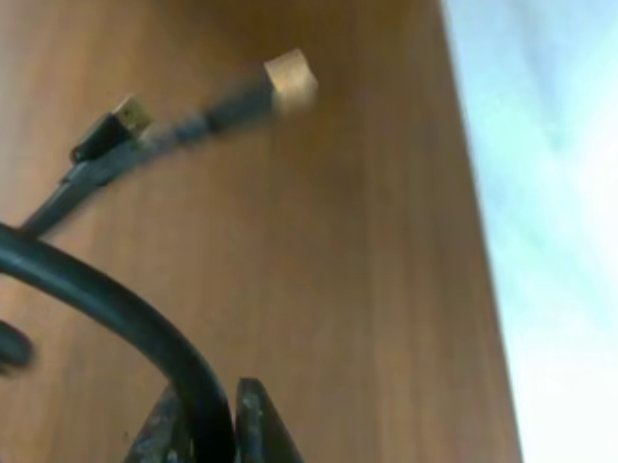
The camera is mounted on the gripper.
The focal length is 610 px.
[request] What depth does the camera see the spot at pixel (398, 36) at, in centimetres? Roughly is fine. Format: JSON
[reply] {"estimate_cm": 85}
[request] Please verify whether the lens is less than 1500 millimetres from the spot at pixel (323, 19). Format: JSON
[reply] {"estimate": true}
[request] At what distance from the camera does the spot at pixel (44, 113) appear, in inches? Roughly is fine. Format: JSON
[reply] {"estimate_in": 22}
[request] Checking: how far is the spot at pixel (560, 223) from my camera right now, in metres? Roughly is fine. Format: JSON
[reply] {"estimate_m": 0.63}
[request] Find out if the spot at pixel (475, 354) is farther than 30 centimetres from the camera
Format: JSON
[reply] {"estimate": true}
